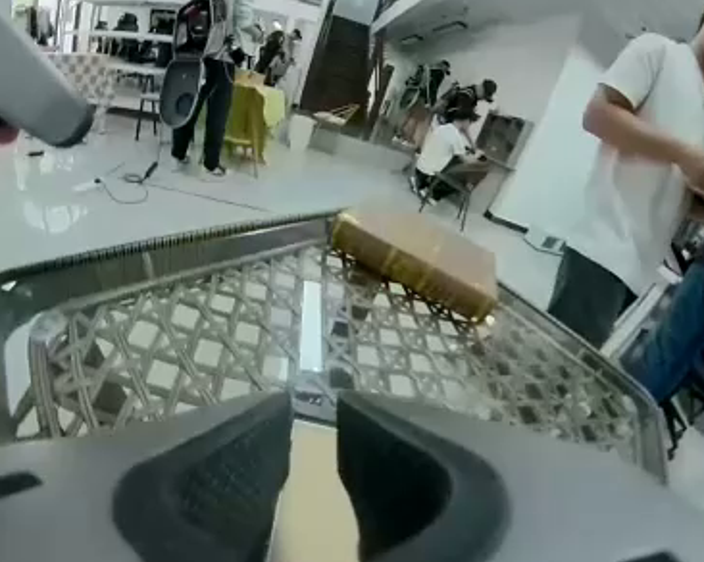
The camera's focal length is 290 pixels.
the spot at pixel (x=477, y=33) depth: 3782 millimeters
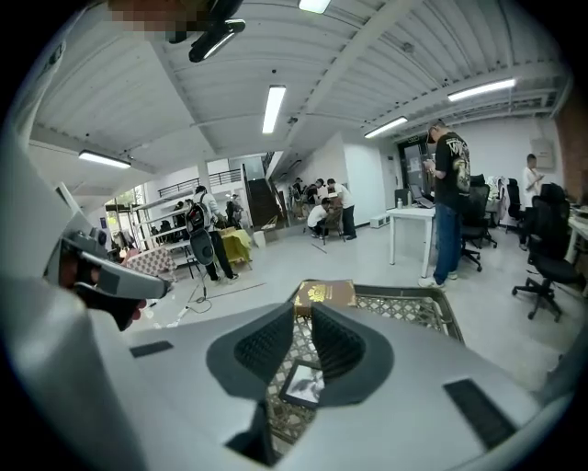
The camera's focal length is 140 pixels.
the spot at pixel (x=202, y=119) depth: 1769 millimeters
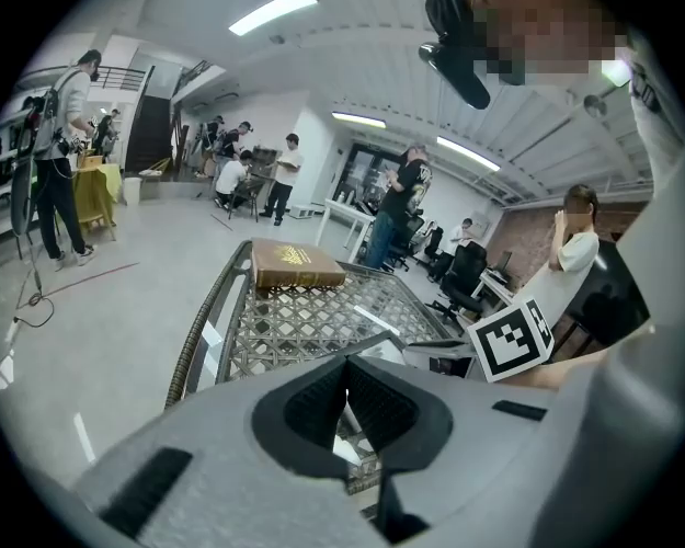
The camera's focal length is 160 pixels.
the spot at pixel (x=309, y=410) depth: 72 millimeters
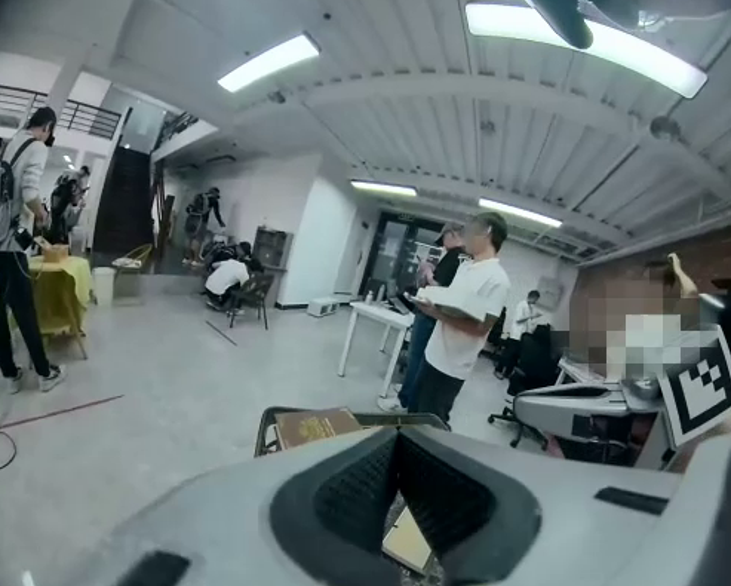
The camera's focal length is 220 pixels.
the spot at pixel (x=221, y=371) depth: 1704 millimeters
